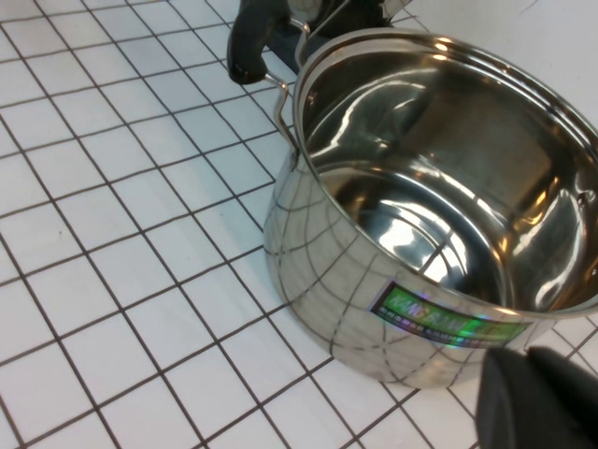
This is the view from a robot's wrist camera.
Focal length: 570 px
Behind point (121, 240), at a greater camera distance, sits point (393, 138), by 0.07 m.
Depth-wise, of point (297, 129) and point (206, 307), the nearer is point (297, 129).
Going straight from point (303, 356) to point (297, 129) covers 0.15 m.
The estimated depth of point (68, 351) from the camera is 0.34 m.
